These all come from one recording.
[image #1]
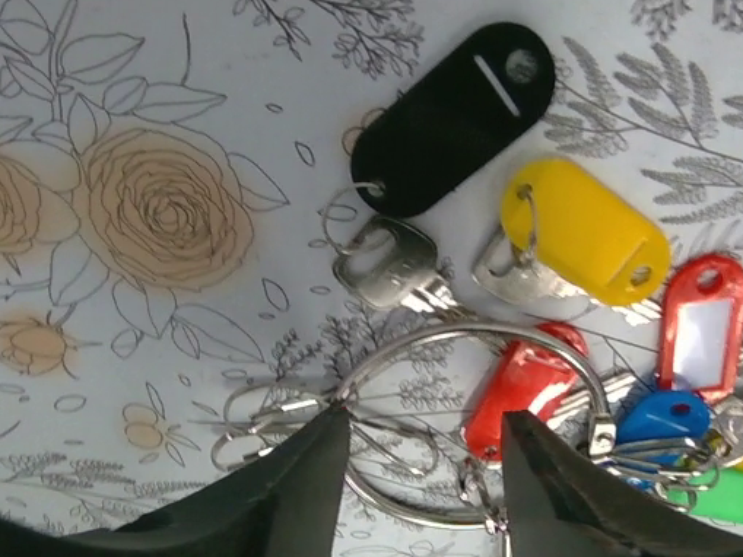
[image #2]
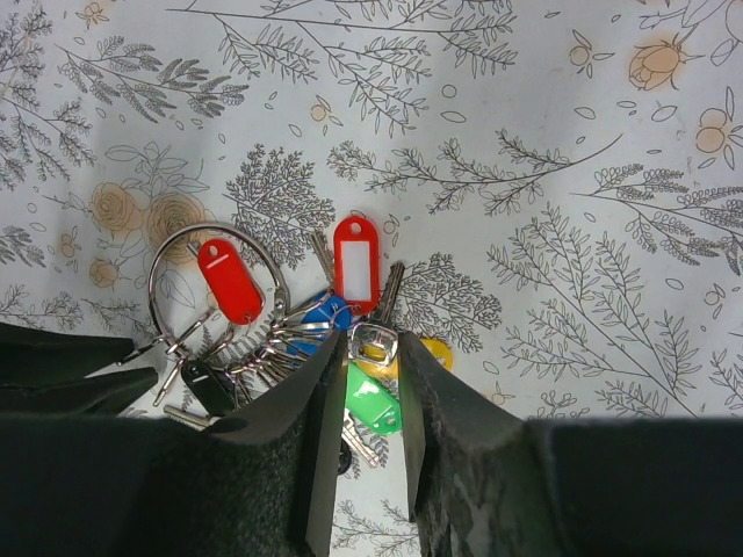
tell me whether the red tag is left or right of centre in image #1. right
